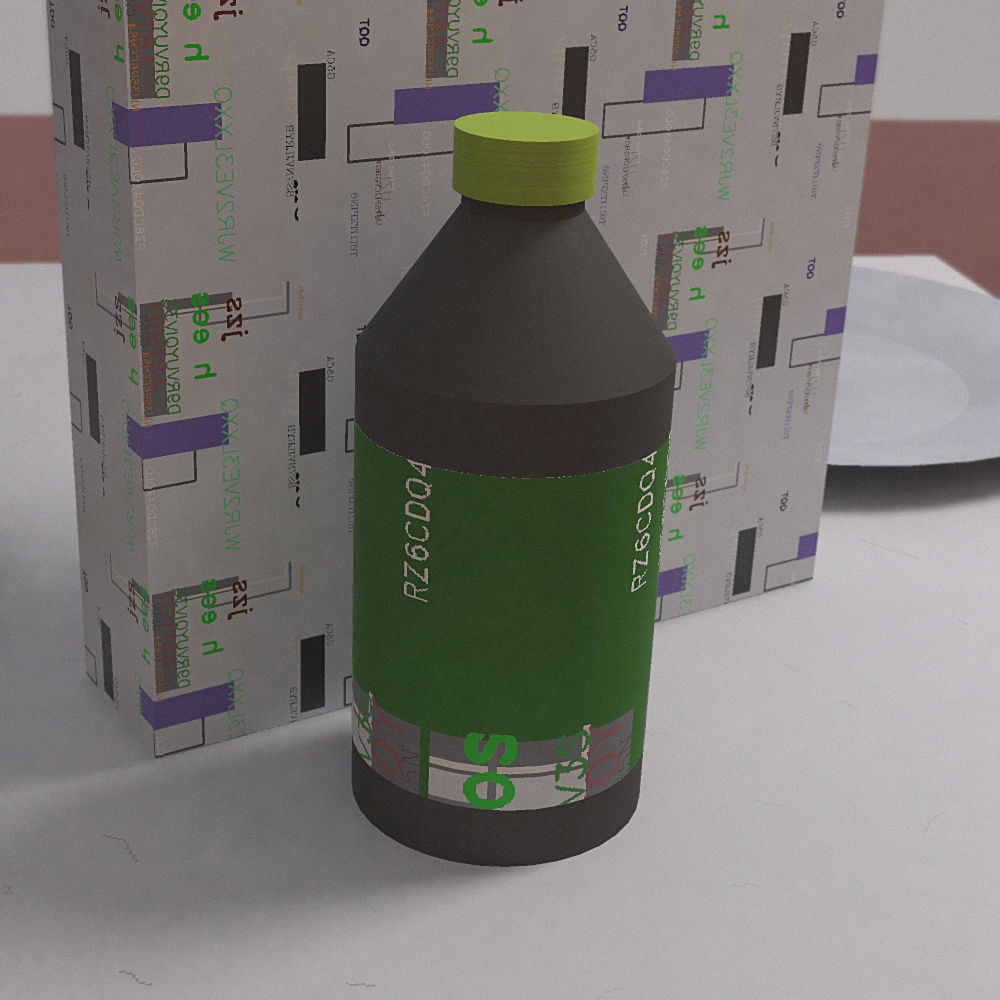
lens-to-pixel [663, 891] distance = 38.8 cm
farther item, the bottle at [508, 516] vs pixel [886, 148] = Pixel [886, 148]
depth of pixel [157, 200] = 37.5 cm
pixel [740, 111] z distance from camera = 45.3 cm
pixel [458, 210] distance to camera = 36.7 cm
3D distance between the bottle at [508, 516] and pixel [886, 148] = 488.5 cm
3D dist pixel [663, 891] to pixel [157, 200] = 18.6 cm
